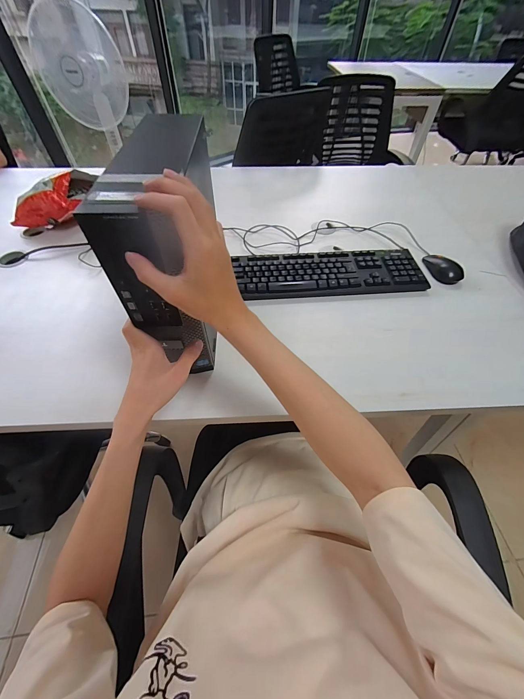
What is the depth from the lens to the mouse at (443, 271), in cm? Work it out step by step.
Edge pixels: (421, 260), (463, 279)
True size parallel to the image plane ≈ 11.0 cm
Apparent size = √((463 − 421)² + (279 − 260)²) = 46 px
Focal length ≈ 280 px
Depth = focal length × true size ÷ apparent size = 280 × 11.0 ÷ 46 = 67.0 cm
